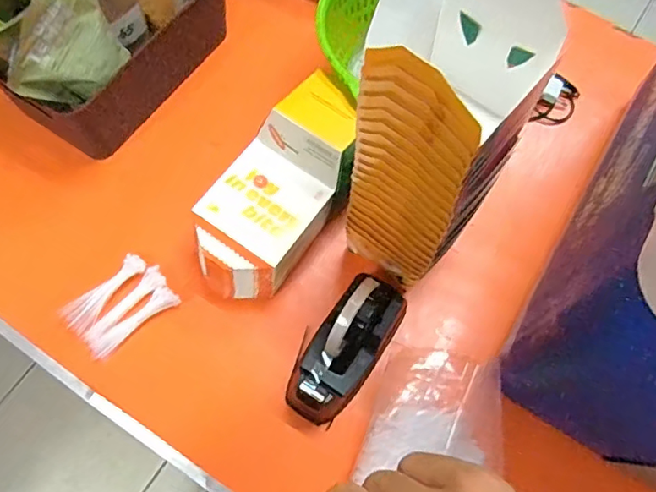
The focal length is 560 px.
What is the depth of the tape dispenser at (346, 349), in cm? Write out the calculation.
Edges: (385, 280), (297, 413)
Physical size ≈ 16.0 cm
Size in pixels = √((385 − 297)² + (413 − 280)²) = 159 px
Depth = focal length × physical size / size in pixels = 560 × 16.0 / 159 = 56.4 cm
